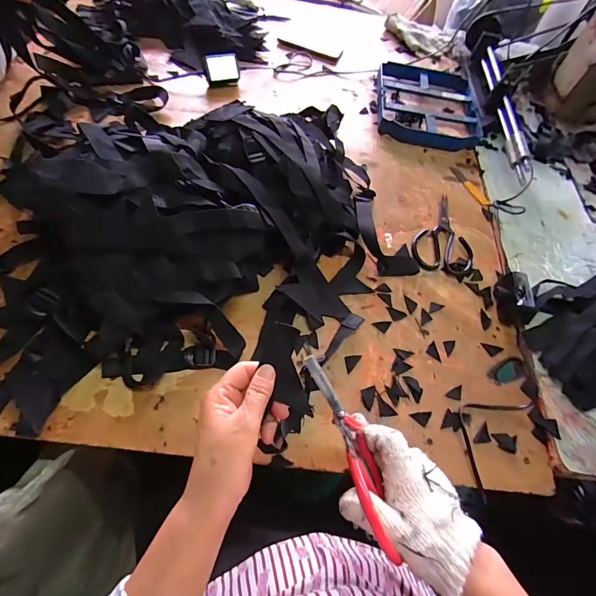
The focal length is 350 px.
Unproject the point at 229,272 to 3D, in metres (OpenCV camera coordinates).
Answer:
(-0.092, -0.035, 0.473)

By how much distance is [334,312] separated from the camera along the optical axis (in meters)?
0.53

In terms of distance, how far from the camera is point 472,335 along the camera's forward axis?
1.781 feet

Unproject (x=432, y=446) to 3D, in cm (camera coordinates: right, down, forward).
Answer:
(17.7, 19.5, 46.0)

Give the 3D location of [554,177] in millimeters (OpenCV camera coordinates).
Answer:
(538, -252, 734)

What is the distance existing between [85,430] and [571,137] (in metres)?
1.08

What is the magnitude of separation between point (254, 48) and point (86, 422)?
2.804ft

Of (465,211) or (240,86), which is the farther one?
(240,86)

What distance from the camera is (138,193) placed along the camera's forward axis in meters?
0.46

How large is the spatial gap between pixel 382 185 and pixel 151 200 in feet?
1.38

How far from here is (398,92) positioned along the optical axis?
81.5cm

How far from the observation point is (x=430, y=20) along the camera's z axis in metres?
1.75

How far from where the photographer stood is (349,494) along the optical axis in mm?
292

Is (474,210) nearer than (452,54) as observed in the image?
Yes

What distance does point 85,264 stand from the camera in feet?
1.40

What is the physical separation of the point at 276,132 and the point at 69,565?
782 mm

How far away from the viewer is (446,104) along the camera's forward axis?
0.83 m

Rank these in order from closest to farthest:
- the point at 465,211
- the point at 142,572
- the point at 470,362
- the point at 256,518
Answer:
the point at 142,572
the point at 256,518
the point at 470,362
the point at 465,211

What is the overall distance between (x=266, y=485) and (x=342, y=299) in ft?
0.91

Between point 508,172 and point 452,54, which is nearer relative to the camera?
point 508,172

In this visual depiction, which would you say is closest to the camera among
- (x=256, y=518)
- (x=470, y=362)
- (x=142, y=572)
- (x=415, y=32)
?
(x=142, y=572)

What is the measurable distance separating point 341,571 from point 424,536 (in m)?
0.10

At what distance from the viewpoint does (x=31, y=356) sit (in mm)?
444
